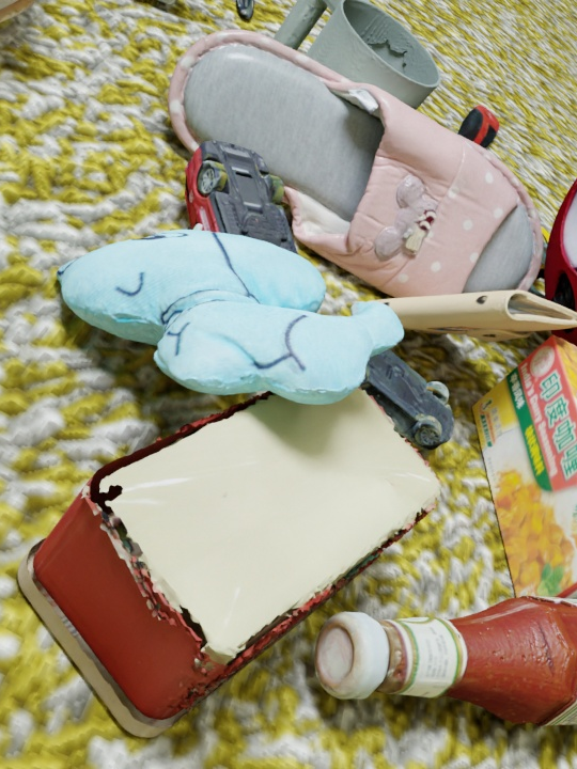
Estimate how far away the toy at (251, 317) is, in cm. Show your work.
Edges: (92, 251), (361, 384)
Real size ≈ 13.5 cm
Size in the image = sqrt((361 - 92)^2 + (384 - 251)^2) = 300 px
Focal length ≈ 980 px
Distance = focal length * real size / size in the image = 980 * 13.5 / 300 = 44.1 cm
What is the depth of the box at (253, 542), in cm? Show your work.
Edges: (67, 654), (378, 404)
Real size ≈ 16.3 cm
Size in the image = sqrt((378 - 67)^2 + (654 - 404)^2) = 399 px
Distance = focal length * real size / size in the image = 980 * 16.3 / 399 = 40.0 cm
